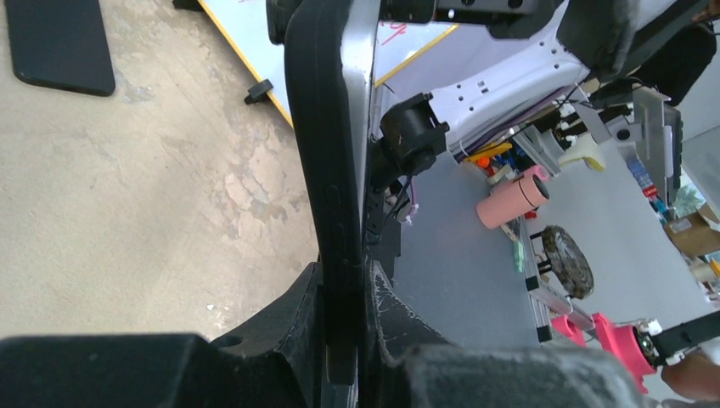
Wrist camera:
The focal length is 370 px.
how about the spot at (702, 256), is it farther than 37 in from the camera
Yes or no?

Yes

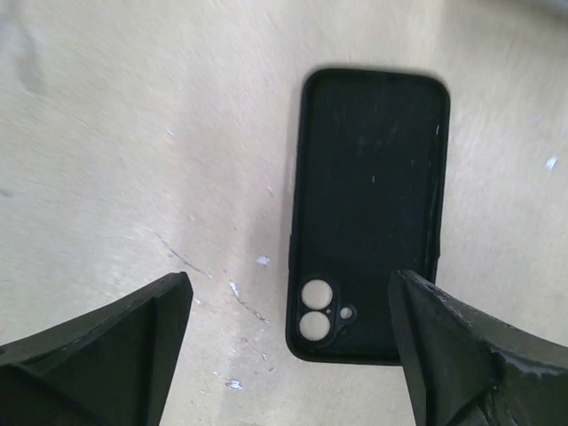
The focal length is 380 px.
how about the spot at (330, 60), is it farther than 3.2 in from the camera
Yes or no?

Yes

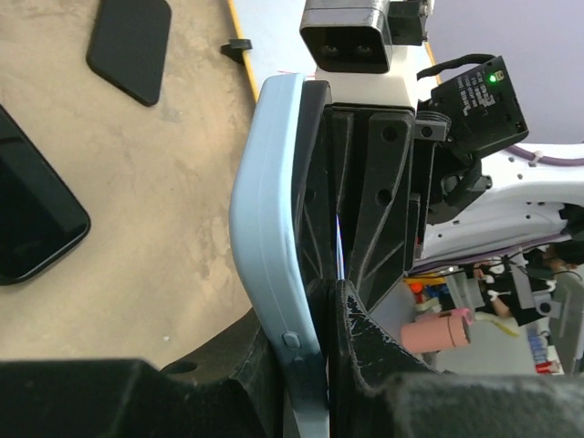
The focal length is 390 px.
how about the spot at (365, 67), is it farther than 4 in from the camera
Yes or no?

Yes

